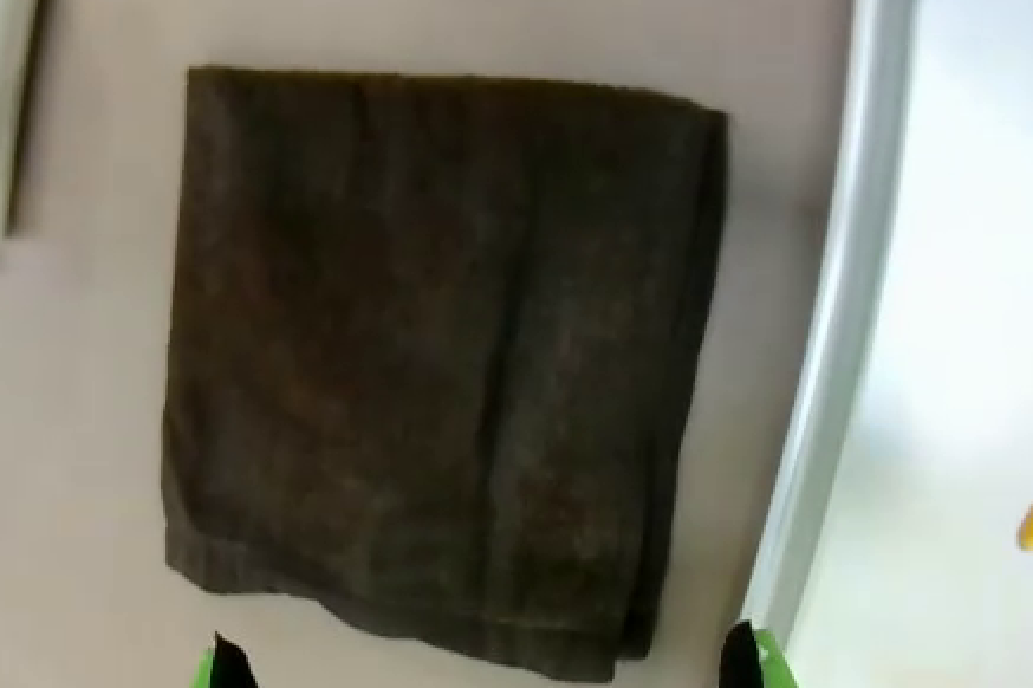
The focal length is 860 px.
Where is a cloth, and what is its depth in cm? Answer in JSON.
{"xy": [445, 360], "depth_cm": 23.6}
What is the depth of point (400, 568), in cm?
24.7
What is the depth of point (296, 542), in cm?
25.9
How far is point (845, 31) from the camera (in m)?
0.192
